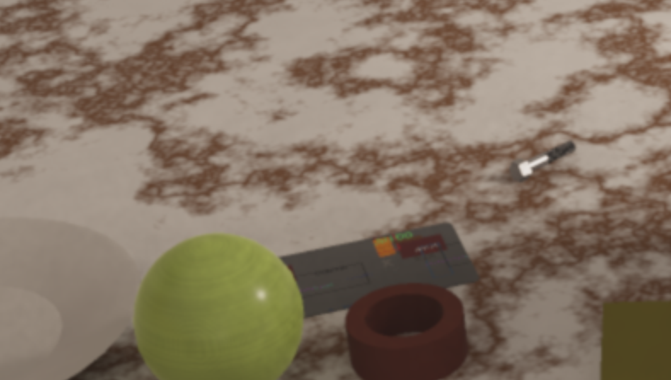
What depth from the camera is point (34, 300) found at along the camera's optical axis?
0.842 metres

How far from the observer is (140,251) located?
87.7cm

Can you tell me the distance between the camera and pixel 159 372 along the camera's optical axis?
739 mm

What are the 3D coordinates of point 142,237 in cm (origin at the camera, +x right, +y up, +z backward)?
(-8.9, -2.2, -88.8)

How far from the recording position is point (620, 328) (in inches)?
30.10

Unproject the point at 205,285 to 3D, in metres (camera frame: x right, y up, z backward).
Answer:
(-0.049, -0.036, -0.724)

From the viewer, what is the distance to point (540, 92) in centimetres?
96.9

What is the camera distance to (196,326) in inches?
28.39

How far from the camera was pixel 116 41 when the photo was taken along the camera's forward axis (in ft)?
3.588

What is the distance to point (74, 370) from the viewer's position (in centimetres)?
76.2
